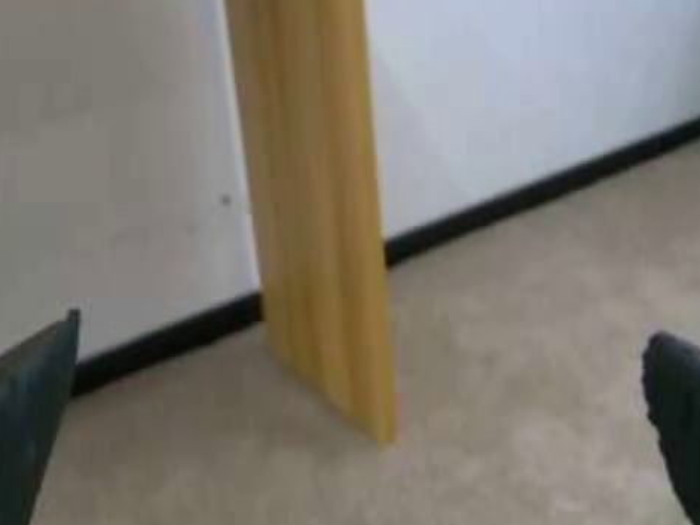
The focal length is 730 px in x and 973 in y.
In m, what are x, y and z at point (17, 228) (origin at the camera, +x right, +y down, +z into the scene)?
(-0.571, -0.044, 1.214)

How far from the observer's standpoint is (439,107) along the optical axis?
160.9 cm

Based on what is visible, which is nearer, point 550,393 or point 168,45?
point 550,393

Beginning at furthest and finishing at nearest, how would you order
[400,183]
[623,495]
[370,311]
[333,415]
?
[400,183], [333,415], [370,311], [623,495]

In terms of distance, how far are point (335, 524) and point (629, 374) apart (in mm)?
507

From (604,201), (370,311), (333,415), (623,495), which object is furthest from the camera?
(604,201)

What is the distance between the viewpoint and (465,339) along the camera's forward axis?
1.280m

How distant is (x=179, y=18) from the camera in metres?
1.312

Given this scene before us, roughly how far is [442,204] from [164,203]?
0.628m

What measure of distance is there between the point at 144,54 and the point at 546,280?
822 millimetres

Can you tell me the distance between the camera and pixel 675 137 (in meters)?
2.007

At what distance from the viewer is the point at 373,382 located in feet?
3.384

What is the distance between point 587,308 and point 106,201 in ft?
2.863

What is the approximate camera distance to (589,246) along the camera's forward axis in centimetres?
156.0

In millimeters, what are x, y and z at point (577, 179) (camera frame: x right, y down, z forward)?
(559, -150, 1843)

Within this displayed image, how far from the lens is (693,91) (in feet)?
6.630

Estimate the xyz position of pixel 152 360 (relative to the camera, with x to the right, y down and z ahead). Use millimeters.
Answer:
(-375, 140, 1346)

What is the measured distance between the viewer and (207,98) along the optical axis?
1357 mm

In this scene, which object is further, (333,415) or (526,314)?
(526,314)

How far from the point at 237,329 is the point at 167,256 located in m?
0.179

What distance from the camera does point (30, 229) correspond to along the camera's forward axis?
1225mm

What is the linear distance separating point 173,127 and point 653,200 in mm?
1099
